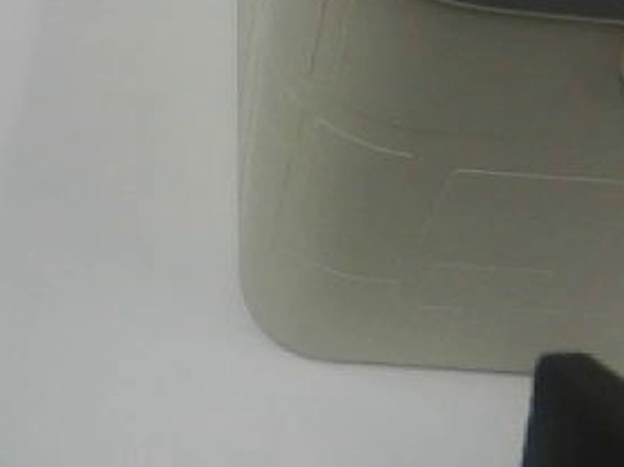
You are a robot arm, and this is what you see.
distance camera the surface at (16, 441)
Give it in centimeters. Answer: 37.5 cm.
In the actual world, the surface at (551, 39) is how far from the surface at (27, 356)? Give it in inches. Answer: 8.8 in.
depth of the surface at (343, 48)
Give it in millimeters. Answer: 274 mm.
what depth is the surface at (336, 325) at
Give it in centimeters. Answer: 38.7 cm.
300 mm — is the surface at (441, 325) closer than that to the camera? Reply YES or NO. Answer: NO.
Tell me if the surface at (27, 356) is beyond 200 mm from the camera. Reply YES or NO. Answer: YES.
